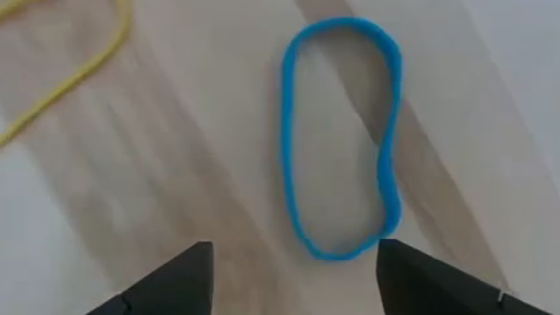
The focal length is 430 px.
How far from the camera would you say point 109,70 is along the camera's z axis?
12.3cm

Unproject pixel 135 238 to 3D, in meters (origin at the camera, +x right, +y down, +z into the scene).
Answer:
(-0.043, 0.024, 0.125)

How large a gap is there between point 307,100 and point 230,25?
0.031 metres

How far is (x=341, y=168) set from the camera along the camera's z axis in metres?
0.130

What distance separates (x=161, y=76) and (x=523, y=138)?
0.368 feet

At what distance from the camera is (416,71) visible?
13.2 centimetres

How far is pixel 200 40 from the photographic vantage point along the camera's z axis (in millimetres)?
125

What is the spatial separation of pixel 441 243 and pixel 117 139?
0.341 feet

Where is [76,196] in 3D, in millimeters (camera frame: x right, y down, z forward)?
(-60, 12, 123)

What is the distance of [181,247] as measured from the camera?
12.6 cm

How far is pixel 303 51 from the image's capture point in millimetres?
128

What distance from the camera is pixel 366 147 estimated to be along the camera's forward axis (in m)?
0.131

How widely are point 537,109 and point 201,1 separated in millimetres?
107

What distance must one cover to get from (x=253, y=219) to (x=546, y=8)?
0.110 metres

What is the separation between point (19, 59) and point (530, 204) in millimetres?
161

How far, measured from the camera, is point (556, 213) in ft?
0.449

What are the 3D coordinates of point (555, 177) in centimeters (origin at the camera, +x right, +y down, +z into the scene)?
(8.7, 0.7, 13.7)

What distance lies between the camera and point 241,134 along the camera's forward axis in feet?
0.417
